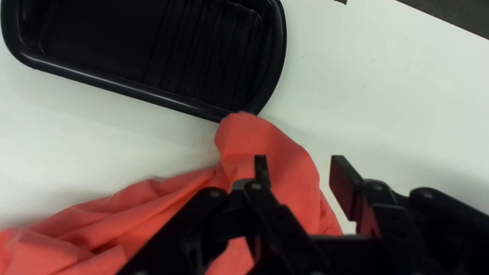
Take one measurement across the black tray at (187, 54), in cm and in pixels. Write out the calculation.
Actual size ≈ 23.9 cm
Edge pixels: (20, 60), (284, 60)
Size in pixels = 284 − 20 = 264 px
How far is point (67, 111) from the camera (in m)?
0.271
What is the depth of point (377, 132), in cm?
34.2
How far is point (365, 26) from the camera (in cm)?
34.9
